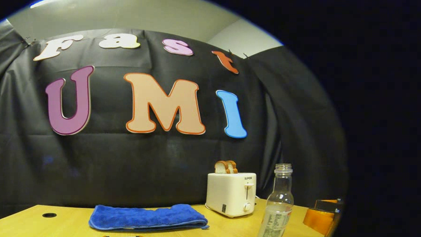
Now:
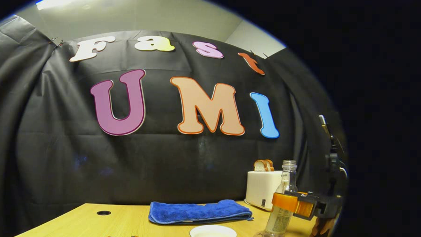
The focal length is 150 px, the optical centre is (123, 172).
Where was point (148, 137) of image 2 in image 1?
[96, 136]
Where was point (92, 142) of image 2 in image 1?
[42, 141]
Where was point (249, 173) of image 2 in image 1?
[209, 175]
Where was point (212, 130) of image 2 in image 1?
[166, 128]
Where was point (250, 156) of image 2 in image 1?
[211, 156]
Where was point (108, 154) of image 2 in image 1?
[57, 155]
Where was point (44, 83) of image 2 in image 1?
[5, 82]
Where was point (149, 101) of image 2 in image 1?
[99, 98]
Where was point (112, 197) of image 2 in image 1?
[62, 199]
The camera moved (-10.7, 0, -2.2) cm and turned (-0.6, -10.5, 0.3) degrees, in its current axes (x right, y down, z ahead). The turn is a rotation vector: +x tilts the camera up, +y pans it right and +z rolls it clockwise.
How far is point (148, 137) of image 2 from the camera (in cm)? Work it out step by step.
Match in image 1: (96, 136)
Lens distortion: too large to triangulate
Depth by eye ~ 60.7 cm
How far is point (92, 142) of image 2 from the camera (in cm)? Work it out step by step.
Match in image 1: (42, 141)
Lens distortion: too large to triangulate
Depth by eye ~ 65.7 cm
